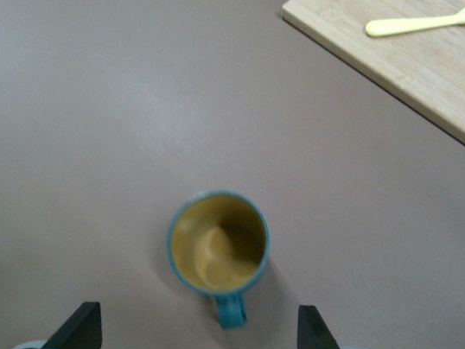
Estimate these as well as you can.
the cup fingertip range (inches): 7.7
